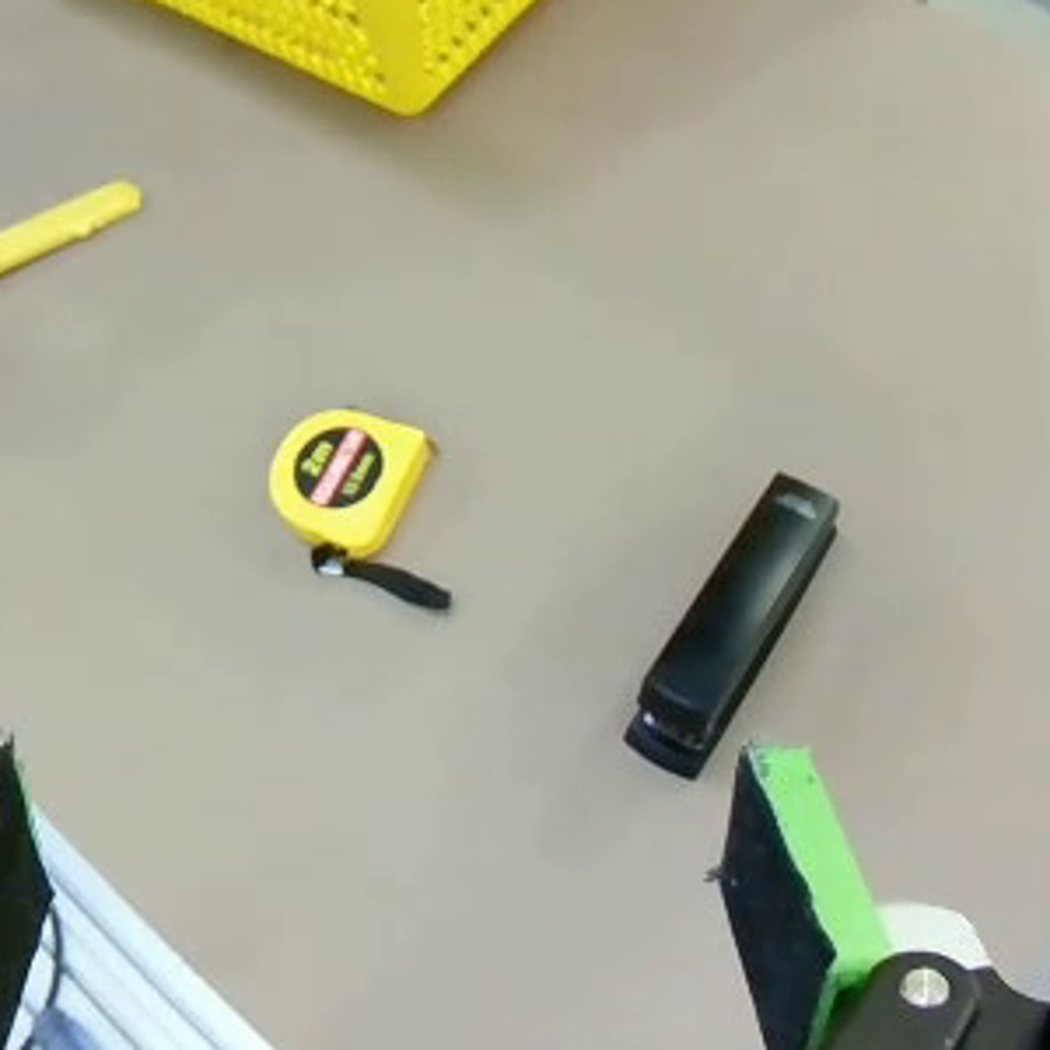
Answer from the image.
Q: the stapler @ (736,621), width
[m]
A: 0.032 metres
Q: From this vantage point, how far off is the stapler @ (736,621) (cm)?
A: 44.3 centimetres
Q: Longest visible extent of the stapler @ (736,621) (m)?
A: 0.120 metres
